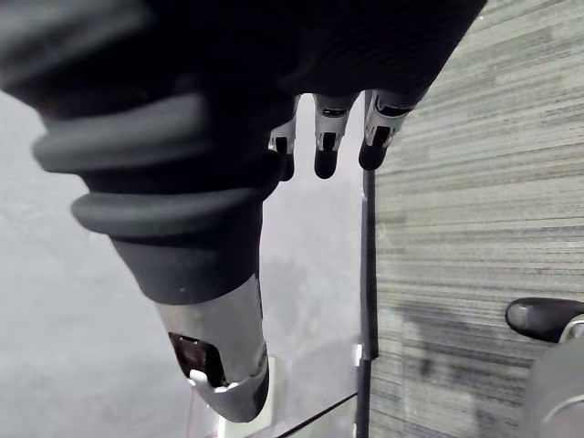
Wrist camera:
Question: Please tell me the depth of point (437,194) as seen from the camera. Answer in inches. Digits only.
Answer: 25.4

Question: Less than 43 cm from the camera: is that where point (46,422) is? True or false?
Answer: True.

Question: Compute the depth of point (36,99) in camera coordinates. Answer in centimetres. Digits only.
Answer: 4.4

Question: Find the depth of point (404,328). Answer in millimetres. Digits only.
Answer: 635

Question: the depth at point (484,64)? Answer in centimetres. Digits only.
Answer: 63.9

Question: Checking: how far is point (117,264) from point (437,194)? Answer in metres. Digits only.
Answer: 0.658

